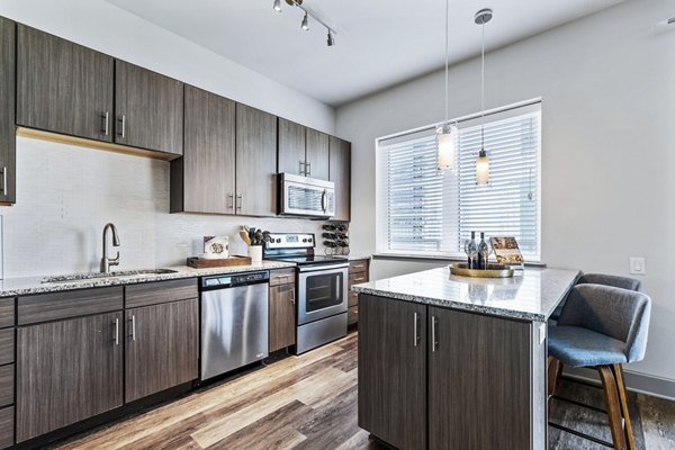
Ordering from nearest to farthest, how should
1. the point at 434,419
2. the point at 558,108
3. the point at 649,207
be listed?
the point at 434,419 → the point at 649,207 → the point at 558,108

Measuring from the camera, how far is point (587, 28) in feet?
8.39

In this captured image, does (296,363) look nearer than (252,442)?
No

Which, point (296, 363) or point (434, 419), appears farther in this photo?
point (296, 363)

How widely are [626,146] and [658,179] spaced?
1.04ft

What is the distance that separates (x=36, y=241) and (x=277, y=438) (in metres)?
2.08

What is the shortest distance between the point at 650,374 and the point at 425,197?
7.69ft

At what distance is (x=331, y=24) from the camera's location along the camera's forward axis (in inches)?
105

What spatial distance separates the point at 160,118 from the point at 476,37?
2.83 metres

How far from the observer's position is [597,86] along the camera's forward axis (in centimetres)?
250

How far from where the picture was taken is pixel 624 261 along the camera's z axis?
2.37 meters

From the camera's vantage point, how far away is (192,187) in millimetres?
2697

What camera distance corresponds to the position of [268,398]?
2283mm

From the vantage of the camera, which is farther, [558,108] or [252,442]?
[558,108]

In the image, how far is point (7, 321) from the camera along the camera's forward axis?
162 cm

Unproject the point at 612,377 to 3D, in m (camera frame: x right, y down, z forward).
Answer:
(1.35, 0.75, 1.54)

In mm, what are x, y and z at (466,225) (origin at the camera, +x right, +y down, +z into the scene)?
(1369, 6, 3326)

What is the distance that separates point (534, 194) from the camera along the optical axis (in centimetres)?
287

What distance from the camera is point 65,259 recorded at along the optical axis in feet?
7.45

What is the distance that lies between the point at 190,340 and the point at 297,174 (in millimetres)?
1983

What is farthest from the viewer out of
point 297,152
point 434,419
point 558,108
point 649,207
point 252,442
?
point 297,152

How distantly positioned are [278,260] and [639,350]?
282 centimetres

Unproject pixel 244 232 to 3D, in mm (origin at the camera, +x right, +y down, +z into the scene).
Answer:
(-942, 74, 3176)
